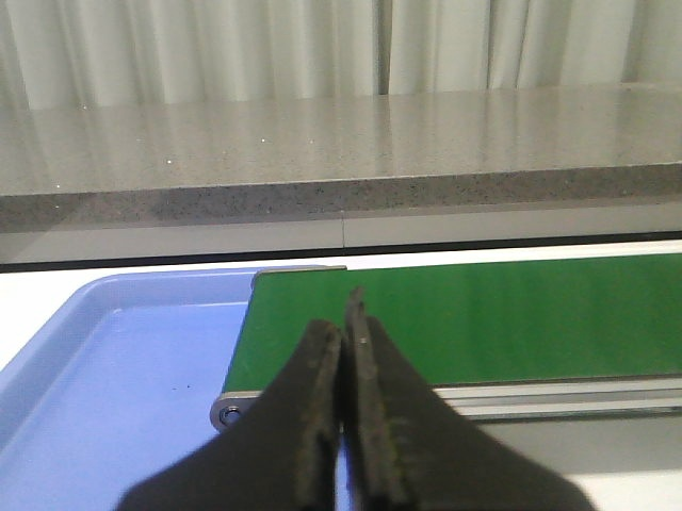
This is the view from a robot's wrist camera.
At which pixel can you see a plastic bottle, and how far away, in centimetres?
Not visible.
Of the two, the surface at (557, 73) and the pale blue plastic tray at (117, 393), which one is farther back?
The surface at (557, 73).
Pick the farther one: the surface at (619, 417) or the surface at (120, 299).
The surface at (120, 299).
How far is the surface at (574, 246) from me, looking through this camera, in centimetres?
About 61 centimeters.
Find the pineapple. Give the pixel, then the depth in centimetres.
Not in the image.
